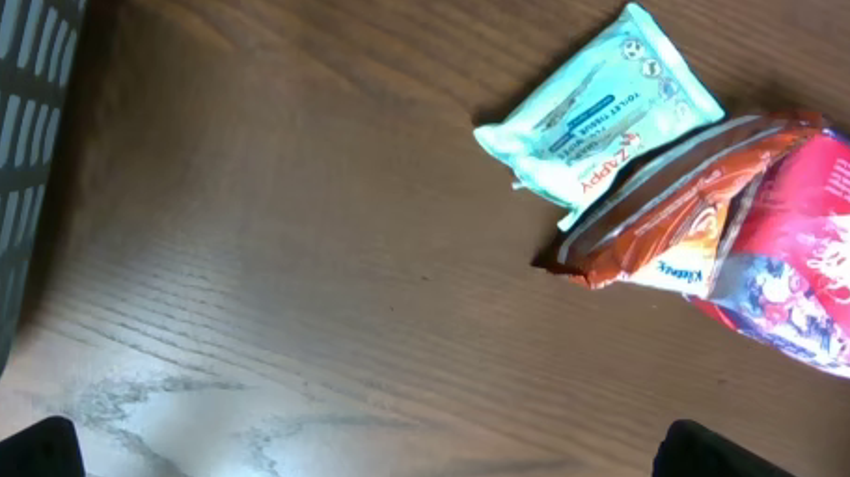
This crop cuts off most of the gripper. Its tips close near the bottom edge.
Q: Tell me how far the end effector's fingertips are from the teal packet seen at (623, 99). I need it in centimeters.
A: 31.4
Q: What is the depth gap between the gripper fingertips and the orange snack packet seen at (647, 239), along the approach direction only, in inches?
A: 9.1
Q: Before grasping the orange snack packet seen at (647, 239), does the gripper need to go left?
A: Nope.
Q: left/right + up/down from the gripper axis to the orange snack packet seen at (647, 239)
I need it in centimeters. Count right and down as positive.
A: [15.8, 7.5]
